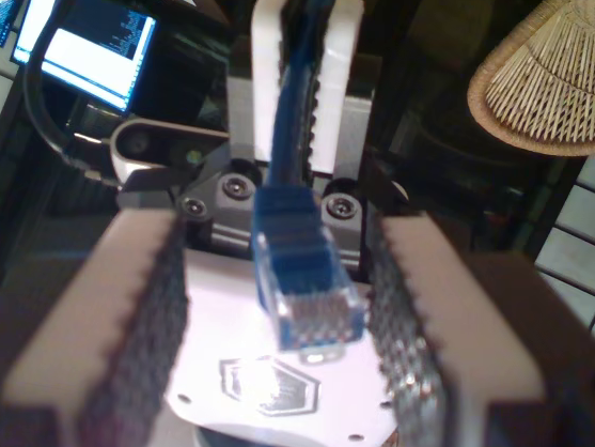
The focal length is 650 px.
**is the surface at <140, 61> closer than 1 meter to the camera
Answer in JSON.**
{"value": false}

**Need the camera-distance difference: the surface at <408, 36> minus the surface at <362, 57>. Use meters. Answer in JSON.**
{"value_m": 2.46}

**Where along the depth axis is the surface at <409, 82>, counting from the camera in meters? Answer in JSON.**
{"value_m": 2.66}

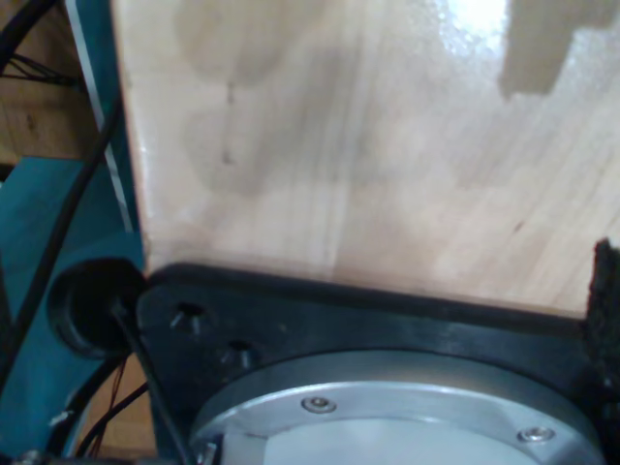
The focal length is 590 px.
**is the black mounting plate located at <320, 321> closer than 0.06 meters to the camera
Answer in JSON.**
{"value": false}

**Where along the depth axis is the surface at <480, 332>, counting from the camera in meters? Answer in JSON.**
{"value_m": 0.14}

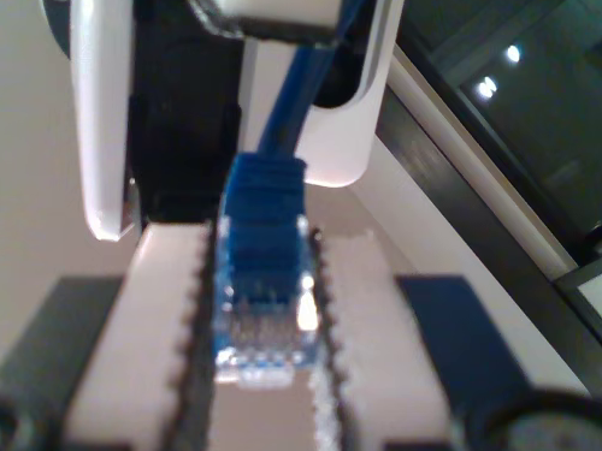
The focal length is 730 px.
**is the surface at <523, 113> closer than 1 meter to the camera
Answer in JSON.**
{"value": false}

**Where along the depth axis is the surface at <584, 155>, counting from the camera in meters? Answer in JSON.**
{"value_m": 2.31}

